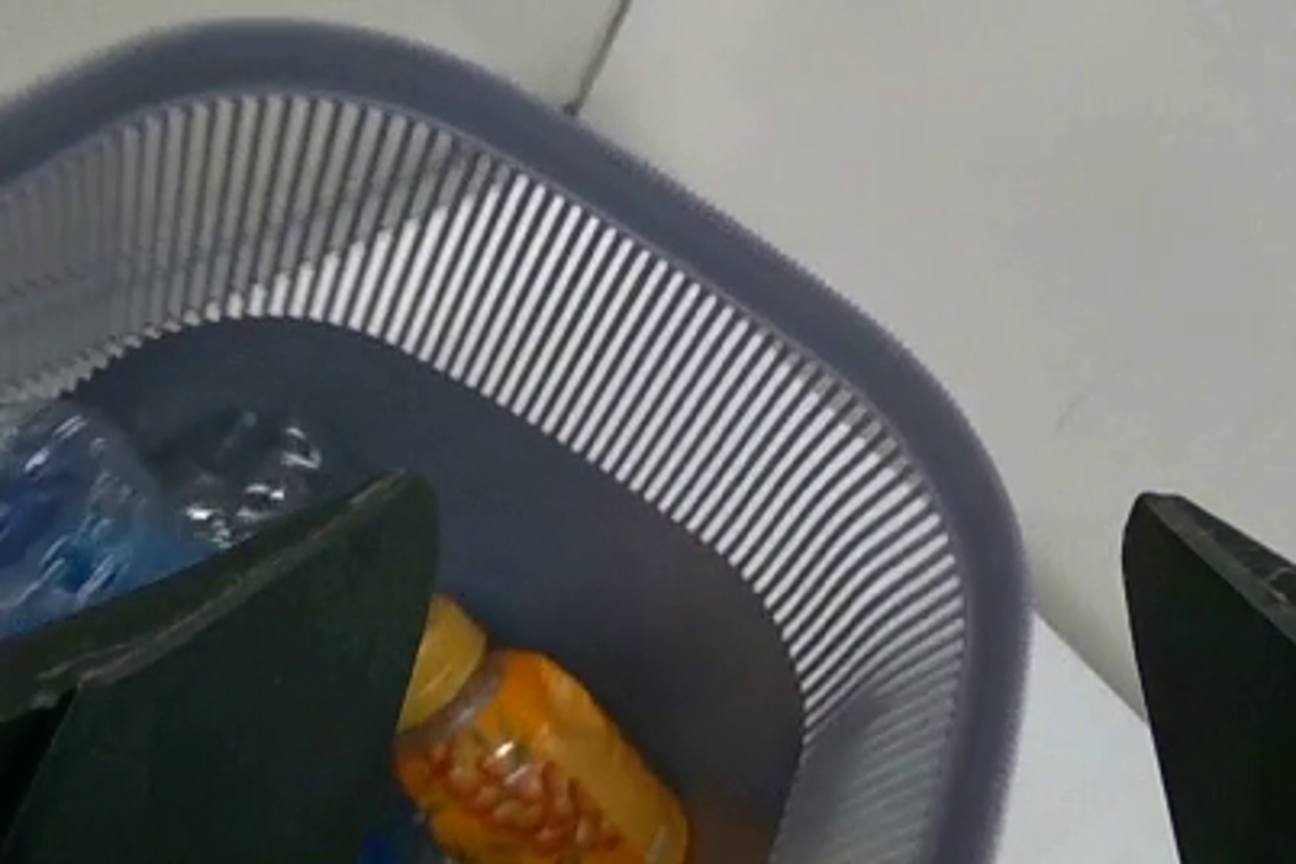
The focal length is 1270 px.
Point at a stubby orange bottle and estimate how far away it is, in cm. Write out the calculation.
Location: (556, 807)
Opposite edges: (441, 851), (604, 709)
Span in the image = sqrt((604 - 441)**2 + (851 - 709)**2) = 216 px
Physical span ~ 6.2 cm
Depth = focal length * physical span / span in the image = 1270 * 6.2 / 216 = 36.5 cm
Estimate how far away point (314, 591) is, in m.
0.117
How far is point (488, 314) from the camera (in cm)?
37.3
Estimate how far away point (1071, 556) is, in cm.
73.2
